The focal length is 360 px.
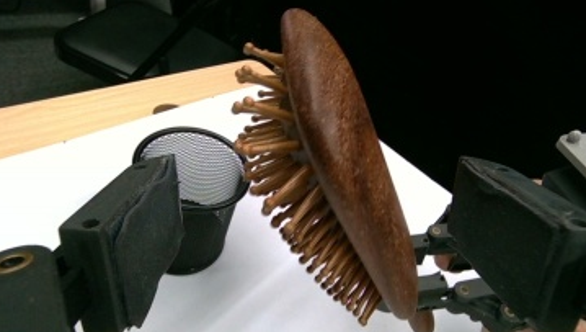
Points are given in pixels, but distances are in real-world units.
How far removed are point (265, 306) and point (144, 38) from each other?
2.979 feet

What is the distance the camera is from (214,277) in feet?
1.05

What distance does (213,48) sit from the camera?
1.05 meters

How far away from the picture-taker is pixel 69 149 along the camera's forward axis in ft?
1.21

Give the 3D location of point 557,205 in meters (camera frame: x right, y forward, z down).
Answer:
(0.056, 0.075, 0.008)

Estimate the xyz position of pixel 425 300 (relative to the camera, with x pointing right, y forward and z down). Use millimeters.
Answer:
(71, 188, 72)

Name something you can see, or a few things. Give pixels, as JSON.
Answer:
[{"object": "bristles", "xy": [291, 193]}, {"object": "mesh cup", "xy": [199, 242]}]

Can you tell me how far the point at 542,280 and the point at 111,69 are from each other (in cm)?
96.5

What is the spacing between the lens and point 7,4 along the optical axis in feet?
5.37

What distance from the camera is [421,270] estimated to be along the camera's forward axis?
1.338 ft

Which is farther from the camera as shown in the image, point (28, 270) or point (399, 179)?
point (399, 179)

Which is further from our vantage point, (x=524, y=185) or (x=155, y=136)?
(x=155, y=136)

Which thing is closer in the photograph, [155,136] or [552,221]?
[552,221]

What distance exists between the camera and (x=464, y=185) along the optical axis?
3.75 inches

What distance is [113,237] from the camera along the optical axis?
0.07 metres

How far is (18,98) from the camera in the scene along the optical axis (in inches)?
50.05

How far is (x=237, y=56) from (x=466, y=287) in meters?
1.02

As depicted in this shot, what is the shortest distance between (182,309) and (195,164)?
4.86 inches
